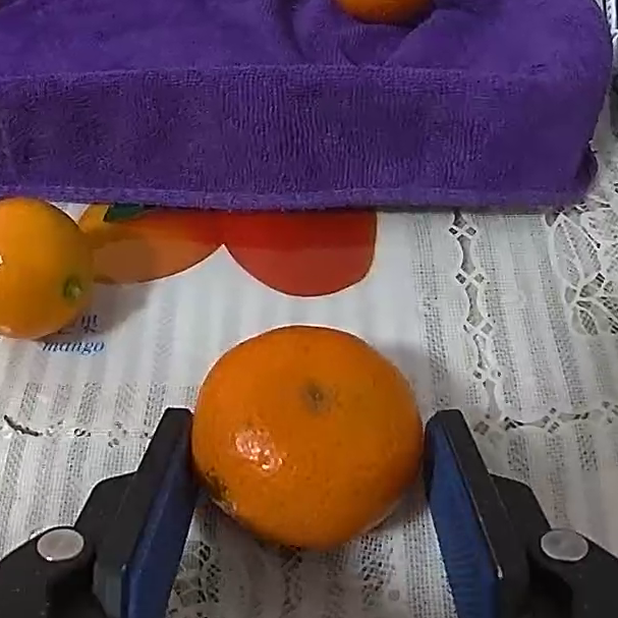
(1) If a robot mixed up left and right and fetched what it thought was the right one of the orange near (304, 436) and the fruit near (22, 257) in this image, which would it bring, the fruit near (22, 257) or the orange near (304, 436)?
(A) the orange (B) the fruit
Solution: (B) the fruit
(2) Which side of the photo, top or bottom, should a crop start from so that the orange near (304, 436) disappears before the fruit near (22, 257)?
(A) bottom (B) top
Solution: (A) bottom
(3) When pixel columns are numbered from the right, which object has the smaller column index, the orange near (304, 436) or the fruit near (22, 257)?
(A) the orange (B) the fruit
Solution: (A) the orange
